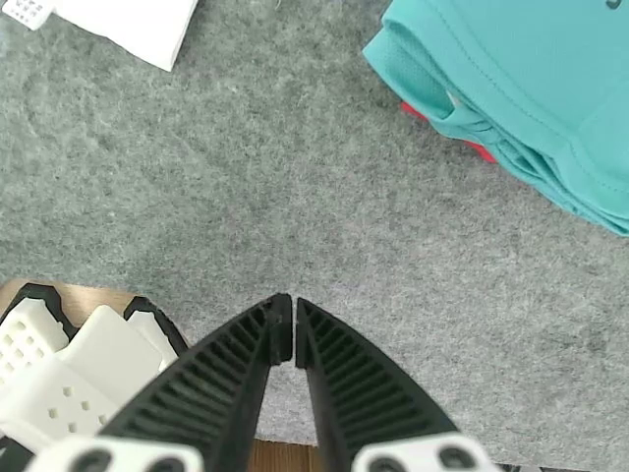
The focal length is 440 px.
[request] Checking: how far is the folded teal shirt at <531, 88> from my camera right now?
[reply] 16.8 cm
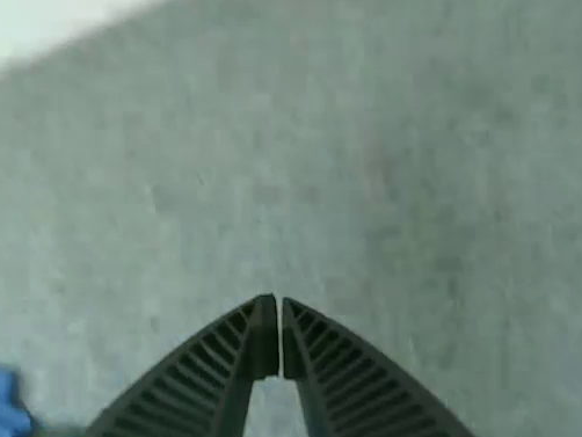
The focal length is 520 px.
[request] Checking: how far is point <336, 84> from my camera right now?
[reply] 38.9 cm
